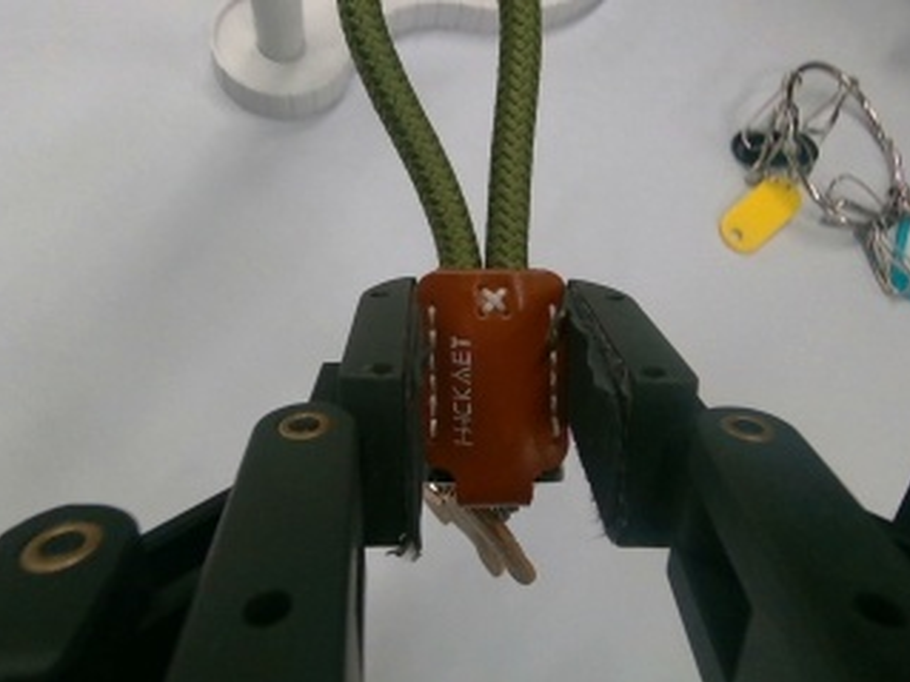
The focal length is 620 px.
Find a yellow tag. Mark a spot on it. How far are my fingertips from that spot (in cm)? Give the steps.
Where the fingertips would meet: at (481, 315), depth: about 10.8 cm
Yellow tag: at (763, 212), depth: about 29.4 cm
Forward = object depth - fingertip depth = 29.4 - 10.8 = 18.6 cm
Right of the fingertips: about 14.3 cm
Down from the fingertips: about -5.8 cm
Distance = sqrt(forward^2 + right^2 + down^2) = sqrt(18.6^2 + 14.3^2 + (-5.8)^2) = 24.2 cm
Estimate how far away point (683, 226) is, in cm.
28.9
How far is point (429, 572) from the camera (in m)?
0.229
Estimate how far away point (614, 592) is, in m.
0.239
